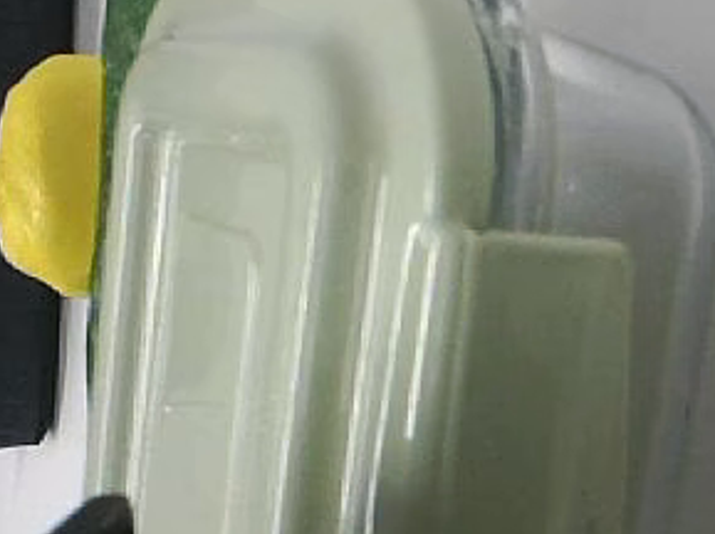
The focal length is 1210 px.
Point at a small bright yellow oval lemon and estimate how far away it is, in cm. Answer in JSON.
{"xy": [48, 144], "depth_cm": 32.3}
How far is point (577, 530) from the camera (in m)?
0.129
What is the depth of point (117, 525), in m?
0.110
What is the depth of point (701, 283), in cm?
16.0
